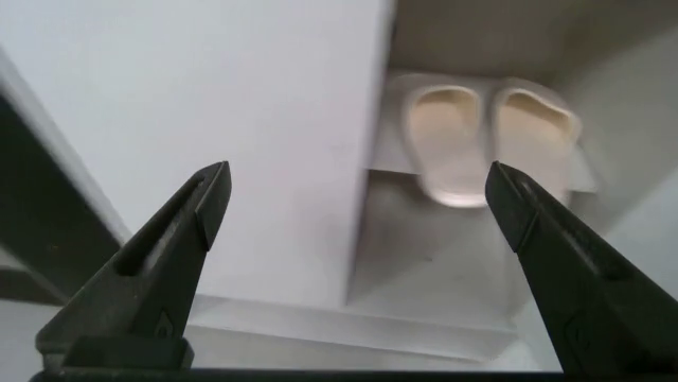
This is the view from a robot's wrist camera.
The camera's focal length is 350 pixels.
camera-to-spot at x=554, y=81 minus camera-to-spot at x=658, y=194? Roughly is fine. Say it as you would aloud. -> One hundred ninety-one millimetres
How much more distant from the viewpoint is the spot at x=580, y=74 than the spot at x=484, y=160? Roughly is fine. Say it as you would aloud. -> Sixty-three millimetres
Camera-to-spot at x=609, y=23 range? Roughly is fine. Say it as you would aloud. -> Four hundred four millimetres
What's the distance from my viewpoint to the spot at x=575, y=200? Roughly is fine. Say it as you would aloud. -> Four hundred eleven millimetres
